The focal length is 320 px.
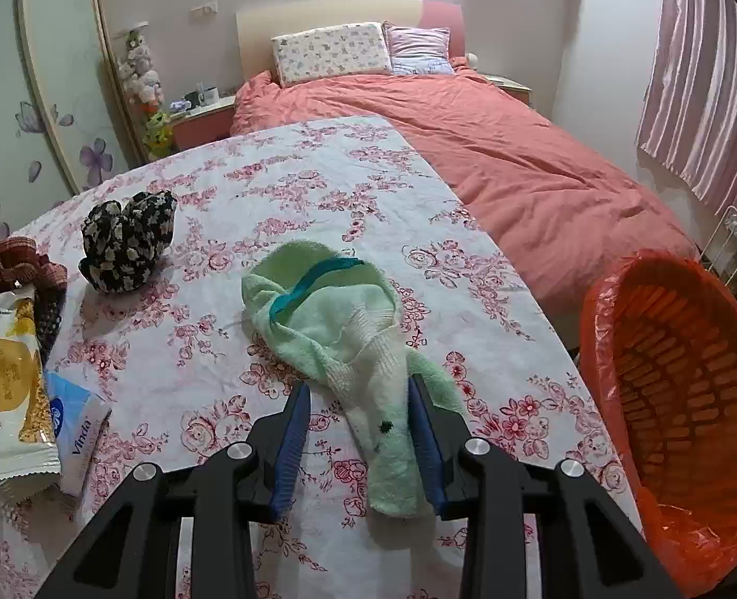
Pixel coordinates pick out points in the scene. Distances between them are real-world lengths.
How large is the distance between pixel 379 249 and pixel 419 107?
1.277 meters

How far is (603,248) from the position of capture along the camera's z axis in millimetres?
567

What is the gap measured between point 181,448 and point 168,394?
28mm

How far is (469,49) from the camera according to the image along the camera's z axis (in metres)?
1.792

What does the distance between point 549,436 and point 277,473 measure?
10.8cm

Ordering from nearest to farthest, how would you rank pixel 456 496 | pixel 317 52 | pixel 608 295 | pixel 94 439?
pixel 456 496 < pixel 94 439 < pixel 608 295 < pixel 317 52

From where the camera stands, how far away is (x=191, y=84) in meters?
1.509

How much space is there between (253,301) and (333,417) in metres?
0.065

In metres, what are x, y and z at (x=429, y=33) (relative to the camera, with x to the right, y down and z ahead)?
(0.405, -1.718, 1.550)

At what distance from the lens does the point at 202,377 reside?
0.432 ft

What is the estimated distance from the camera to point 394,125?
1.017 metres

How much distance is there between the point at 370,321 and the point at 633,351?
0.333 metres

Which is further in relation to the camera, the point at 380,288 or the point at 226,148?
the point at 226,148

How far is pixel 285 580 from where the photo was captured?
3.09 inches

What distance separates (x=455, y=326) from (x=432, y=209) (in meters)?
0.098

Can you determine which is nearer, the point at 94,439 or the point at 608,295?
the point at 94,439

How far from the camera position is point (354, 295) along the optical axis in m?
0.142

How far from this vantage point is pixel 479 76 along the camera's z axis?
1.609 m

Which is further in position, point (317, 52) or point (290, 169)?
point (317, 52)

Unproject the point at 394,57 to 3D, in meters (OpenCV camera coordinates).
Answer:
(0.169, -1.474, 1.574)

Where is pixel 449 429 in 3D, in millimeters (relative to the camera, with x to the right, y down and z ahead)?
(23, 37, 85)

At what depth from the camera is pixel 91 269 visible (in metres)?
0.152

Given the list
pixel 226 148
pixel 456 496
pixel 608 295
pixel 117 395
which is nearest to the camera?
pixel 456 496
